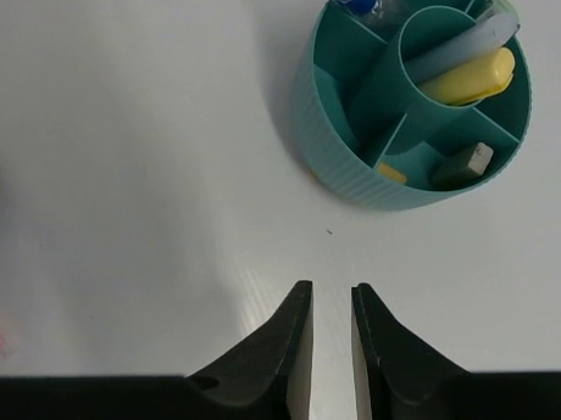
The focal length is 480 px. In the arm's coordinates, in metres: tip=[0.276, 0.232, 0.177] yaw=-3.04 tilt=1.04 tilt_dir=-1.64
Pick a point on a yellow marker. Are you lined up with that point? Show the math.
Yellow marker: at (484, 76)
Where the gripper would land if lowered straight down: (256, 300)
Error right in the picture ≈ 0.103 m
Error up in the picture ≈ 0.116 m
Picture right, in the arm's axes = (cos(yaw), sin(yaw)) = (cos(-3.04), sin(-3.04)) = (-0.995, -0.101)
Picture up, in the arm's axes = (-sin(yaw), cos(yaw)) = (0.101, -0.995)
Move = error right × picture right + error up × picture up = 0.103 × (-0.995, -0.101) + 0.116 × (0.101, -0.995) = (-0.091, -0.126) m
Target = tip + move = (0.276, 0.232) + (-0.091, -0.126) = (0.185, 0.106) m
Distance to move = √((-0.091)² + (-0.126)²) = 0.155 m
Lined up (within 0.02 m)? 0.155 ≥ 0.02, so no
